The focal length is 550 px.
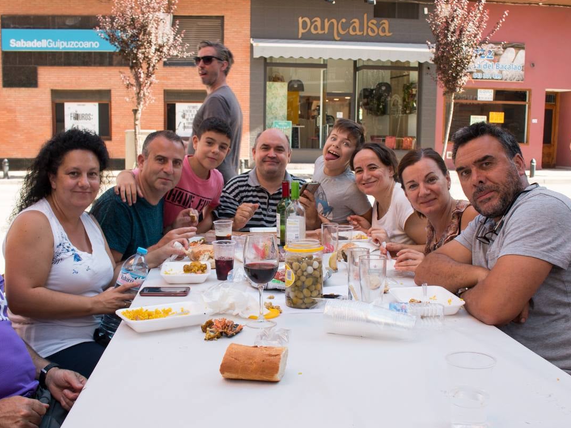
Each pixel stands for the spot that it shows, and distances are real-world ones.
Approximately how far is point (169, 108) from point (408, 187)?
1533 centimetres

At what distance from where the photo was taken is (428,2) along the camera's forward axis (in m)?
18.2

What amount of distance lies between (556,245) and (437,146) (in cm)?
1736

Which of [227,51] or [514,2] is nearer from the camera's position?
[227,51]

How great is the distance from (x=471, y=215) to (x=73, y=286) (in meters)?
2.06

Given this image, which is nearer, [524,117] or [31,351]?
[31,351]

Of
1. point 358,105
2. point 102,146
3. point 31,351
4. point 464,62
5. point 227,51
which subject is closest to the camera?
point 31,351

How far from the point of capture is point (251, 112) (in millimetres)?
17719

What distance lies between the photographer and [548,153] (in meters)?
20.3

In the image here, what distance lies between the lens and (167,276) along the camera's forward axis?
2.68 m

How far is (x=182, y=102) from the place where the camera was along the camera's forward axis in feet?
57.8

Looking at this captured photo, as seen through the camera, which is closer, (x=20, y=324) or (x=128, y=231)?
(x=20, y=324)

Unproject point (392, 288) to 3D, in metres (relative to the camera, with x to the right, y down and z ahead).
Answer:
(0.47, 0.33, 2.41)

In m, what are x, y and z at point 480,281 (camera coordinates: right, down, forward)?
(0.82, 0.28, 2.30)

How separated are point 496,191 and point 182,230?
1.81 m

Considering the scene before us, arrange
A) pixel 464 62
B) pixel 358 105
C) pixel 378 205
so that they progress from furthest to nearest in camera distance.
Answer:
pixel 358 105 → pixel 464 62 → pixel 378 205

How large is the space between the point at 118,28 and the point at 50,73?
3.73m

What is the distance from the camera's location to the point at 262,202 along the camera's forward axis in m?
4.46

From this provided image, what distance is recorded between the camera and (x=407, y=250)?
2.96 m

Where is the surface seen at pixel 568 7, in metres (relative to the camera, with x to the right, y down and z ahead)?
(9.80, -7.16, 18.97)

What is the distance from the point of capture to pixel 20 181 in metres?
14.7

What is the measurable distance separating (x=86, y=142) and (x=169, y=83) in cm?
1528

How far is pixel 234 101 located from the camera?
538 centimetres
